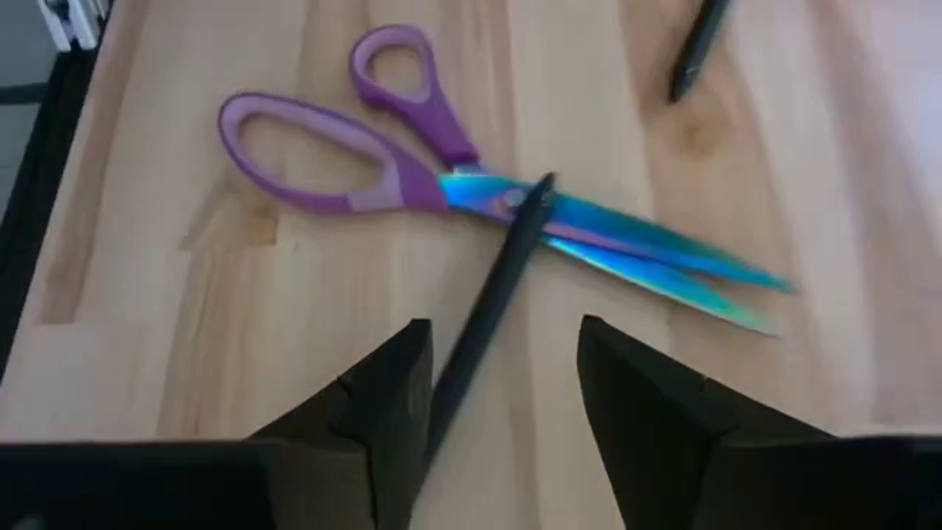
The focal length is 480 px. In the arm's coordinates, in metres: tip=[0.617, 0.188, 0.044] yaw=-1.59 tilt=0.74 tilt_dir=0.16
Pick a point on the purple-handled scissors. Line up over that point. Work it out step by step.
Purple-handled scissors: at (440, 186)
Spot straight below the gripper: (527, 374)
Offset right in the image ≈ -0.027 m
Offset up in the image ≈ 0.064 m
Image right, in the arm's axes = (cos(yaw), sin(yaw)) = (cos(-1.59), sin(-1.59)) = (-0.019, -1.000)
Image up, in the arm's axes = (-sin(yaw), cos(yaw)) = (1.000, -0.019)
Move = offset right × image right + offset up × image up = -0.027 × (-0.019, -1.000) + 0.064 × (1.000, -0.019) = (0.065, 0.026) m
Goal = tip + move = (0.617, 0.188) + (0.065, 0.026) = (0.682, 0.214) m
Distance to move = √(0.065² + 0.026²) = 0.070 m
Lined up already (within 0.02 m)? 0.070 ≥ 0.02, so no
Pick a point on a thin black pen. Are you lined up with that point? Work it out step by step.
Thin black pen: at (493, 318)
Spot straight below the gripper: (527, 374)
Offset right in the image ≈ -0.009 m
Offset up in the image ≈ 0.017 m
Image right, in the arm's axes = (cos(yaw), sin(yaw)) = (cos(-1.59), sin(-1.59)) = (-0.019, -1.000)
Image up, in the arm's axes = (-sin(yaw), cos(yaw)) = (1.000, -0.019)
Move = offset right × image right + offset up × image up = -0.009 × (-0.019, -1.000) + 0.017 × (1.000, -0.019) = (0.017, 0.009) m
Goal = tip + move = (0.617, 0.188) + (0.017, 0.009) = (0.634, 0.197) m
Distance to move = √(0.017² + 0.009²) = 0.019 m
Lined up (within 0.02 m)? 0.019 < 0.02, so yes
